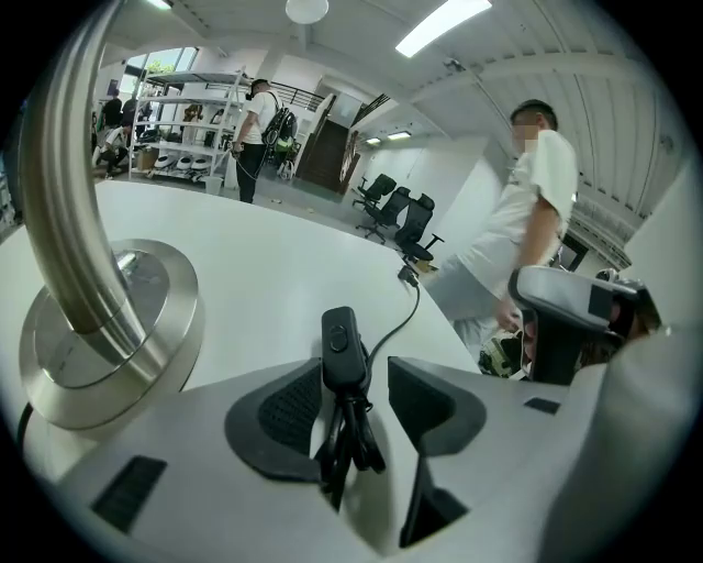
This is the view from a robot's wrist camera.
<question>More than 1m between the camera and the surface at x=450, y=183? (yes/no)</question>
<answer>yes</answer>
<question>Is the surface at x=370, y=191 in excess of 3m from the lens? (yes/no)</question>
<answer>yes</answer>
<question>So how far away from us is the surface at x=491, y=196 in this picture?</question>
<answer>2.50m.</answer>
